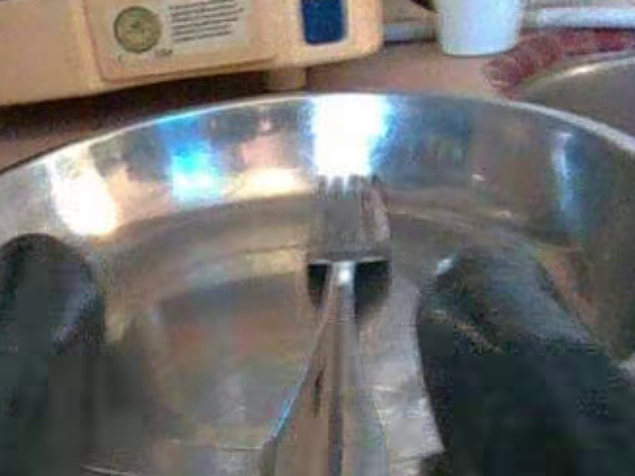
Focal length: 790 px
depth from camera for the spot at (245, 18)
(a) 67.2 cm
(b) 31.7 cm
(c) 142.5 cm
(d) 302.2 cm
b
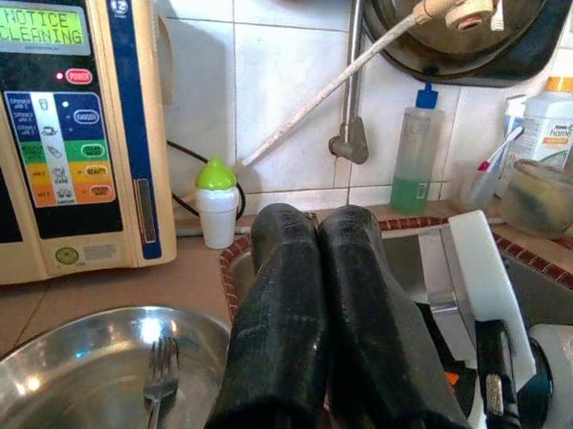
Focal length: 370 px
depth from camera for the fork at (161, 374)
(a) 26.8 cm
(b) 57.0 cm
a
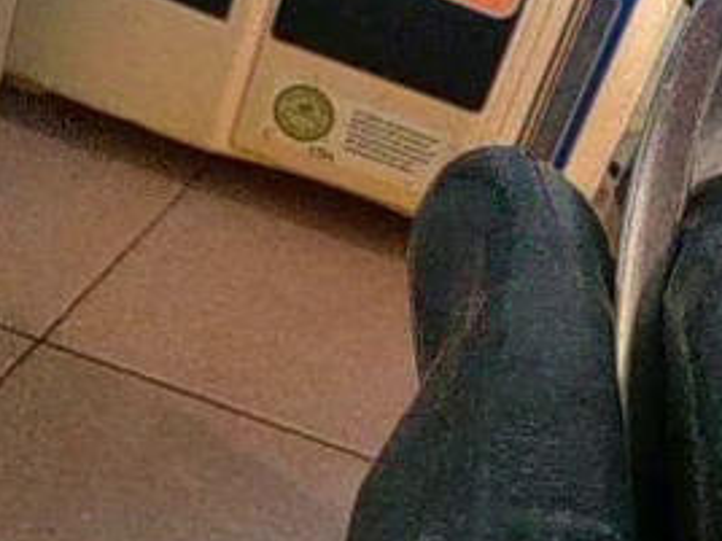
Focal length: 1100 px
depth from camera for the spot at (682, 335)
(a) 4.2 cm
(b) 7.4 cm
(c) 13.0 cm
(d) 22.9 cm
b
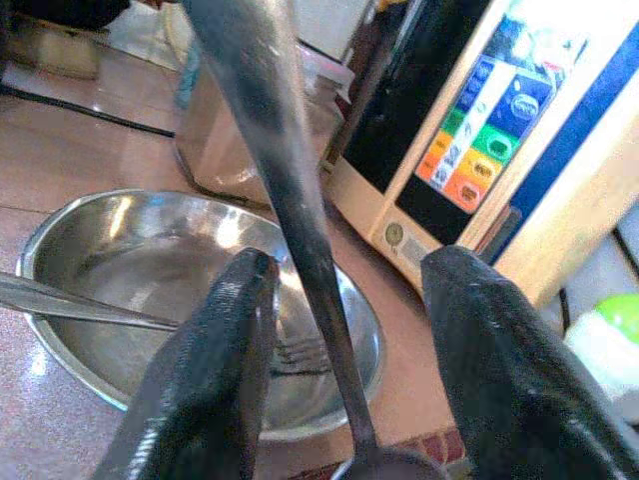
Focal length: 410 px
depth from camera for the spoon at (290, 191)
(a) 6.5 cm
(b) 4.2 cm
a
